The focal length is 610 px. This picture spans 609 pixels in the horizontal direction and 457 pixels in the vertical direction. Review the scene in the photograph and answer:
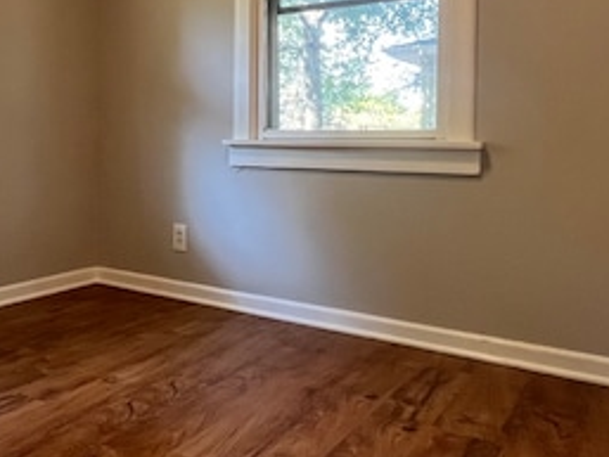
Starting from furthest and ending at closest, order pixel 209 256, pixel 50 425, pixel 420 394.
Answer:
pixel 209 256 → pixel 420 394 → pixel 50 425

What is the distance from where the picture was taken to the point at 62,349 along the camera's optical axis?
2170 mm

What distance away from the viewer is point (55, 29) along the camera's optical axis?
277 centimetres

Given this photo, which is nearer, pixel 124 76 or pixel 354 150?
pixel 354 150

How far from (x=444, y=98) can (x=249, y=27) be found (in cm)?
89

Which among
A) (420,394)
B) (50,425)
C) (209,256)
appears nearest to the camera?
(50,425)

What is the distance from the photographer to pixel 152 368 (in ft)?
6.75

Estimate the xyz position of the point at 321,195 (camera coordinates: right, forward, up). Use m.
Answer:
(0.04, 2.59, 0.15)

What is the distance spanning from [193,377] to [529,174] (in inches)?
52.0

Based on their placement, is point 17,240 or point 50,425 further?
point 17,240

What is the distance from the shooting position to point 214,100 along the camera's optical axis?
9.09ft

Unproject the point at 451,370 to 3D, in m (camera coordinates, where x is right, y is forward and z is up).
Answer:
(0.45, 2.26, -0.46)

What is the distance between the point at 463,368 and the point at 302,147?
1008mm

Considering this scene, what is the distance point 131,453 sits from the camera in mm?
1504

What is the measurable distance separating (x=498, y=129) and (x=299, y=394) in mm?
1137

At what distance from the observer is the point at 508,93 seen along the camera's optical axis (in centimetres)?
224

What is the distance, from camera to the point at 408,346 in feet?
8.09

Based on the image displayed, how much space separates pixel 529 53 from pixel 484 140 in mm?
325

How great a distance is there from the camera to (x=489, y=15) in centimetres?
223

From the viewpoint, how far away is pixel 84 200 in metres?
3.07

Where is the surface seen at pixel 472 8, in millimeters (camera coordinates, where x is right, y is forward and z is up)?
(565, 2240, 792)

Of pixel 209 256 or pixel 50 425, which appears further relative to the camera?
pixel 209 256

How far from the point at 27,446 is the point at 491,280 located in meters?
1.62
